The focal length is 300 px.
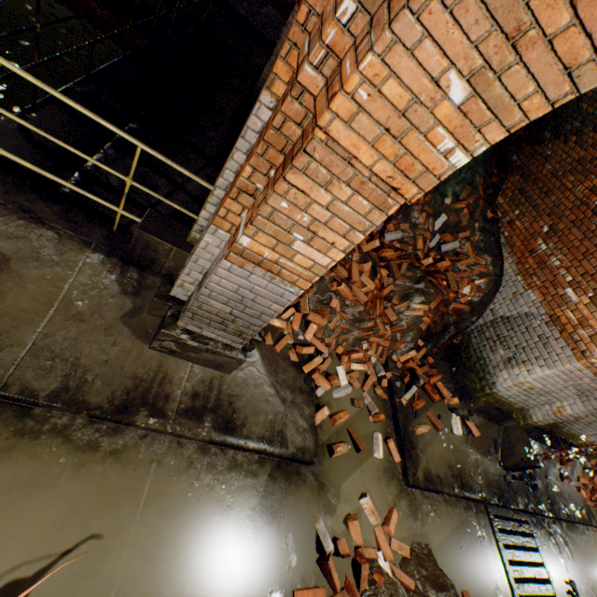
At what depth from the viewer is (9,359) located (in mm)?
2279

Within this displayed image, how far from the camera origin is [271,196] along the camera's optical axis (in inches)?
68.8

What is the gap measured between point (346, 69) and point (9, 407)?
3147 mm

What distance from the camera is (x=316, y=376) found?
159 inches

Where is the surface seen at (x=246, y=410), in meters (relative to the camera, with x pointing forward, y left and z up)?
(3.20, 0.55, -1.20)

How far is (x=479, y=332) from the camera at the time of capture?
569 cm

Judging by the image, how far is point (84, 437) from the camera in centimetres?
241

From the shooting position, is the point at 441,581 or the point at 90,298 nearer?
the point at 90,298

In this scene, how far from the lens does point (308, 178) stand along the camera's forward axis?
65.2 inches

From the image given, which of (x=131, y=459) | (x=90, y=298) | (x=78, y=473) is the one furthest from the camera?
(x=90, y=298)

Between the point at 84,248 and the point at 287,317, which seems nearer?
the point at 84,248

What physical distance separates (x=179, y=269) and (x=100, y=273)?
691 mm

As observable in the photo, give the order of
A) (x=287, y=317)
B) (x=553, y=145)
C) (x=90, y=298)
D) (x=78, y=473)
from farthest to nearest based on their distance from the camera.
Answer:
(x=553, y=145) > (x=287, y=317) > (x=90, y=298) > (x=78, y=473)

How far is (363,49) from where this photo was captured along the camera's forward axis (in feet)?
4.09

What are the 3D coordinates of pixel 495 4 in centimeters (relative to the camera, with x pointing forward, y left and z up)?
(98, -65, 97)

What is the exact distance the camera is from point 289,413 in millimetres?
3494

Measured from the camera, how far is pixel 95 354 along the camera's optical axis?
8.60 feet

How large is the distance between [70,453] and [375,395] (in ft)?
12.9

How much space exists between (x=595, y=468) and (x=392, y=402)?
7383 mm

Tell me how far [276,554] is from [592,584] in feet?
23.6

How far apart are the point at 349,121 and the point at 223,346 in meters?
2.23

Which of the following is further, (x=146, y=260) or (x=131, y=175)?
(x=146, y=260)

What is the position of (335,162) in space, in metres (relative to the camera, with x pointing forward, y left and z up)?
(1.59, -0.20, 0.72)
